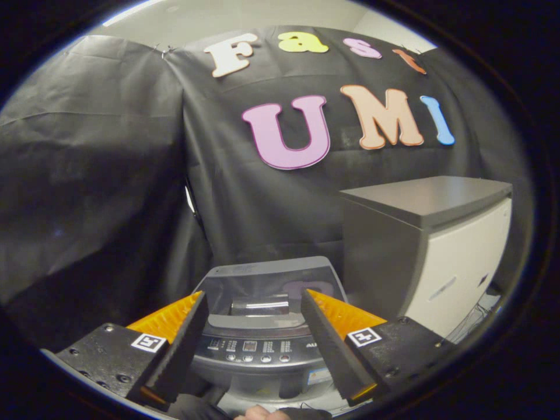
**Question:** ok so the surface at (115, 250) and the surface at (304, 102), which one is further away from the camera in this shot
1. the surface at (115, 250)
2. the surface at (304, 102)
**Answer:** 2

**Question:** What's the depth to the surface at (102, 179)?
1. 18.8 inches
2. 11.5 inches
**Answer:** 2

**Question:** Distance from camera to the surface at (340, 160) minus distance to the surface at (360, 317): what is it?
1. 16.0 inches
2. 10.6 inches
**Answer:** 1

**Question:** Tell me the distance from the viewpoint to the surface at (370, 185).
1. 13.6 inches
2. 9.1 inches
3. 20.3 inches
4. 30.3 inches
**Answer:** 3

**Question:** What's the z-distance of the surface at (329, 127) from the camera?
1. 40.0 inches
2. 18.8 inches
**Answer:** 2

